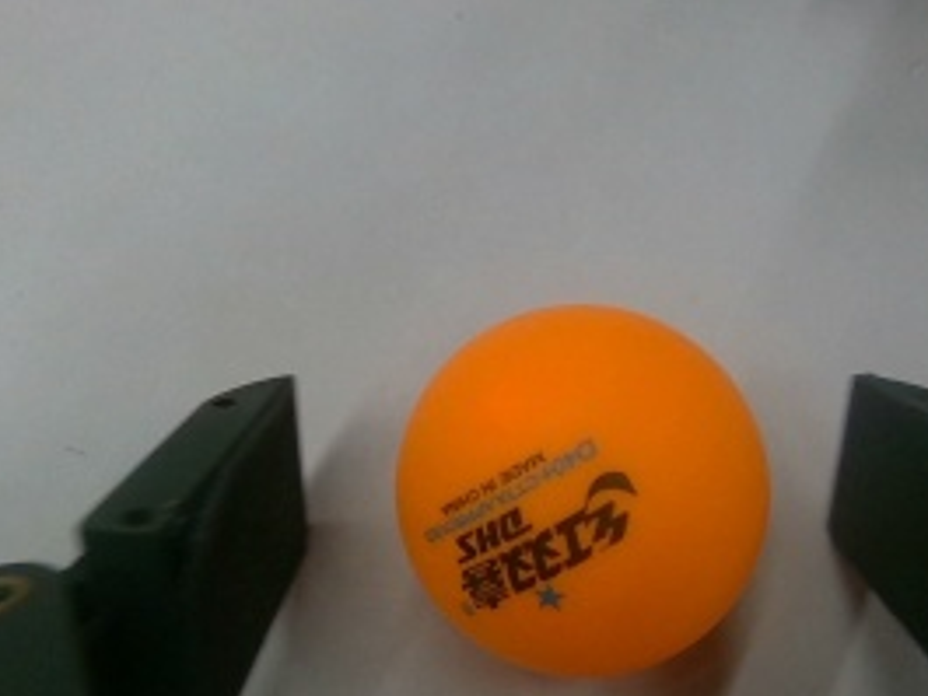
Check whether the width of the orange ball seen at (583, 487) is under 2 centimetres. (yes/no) No.
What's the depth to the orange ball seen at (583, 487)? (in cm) Approx. 6.4 centimetres.
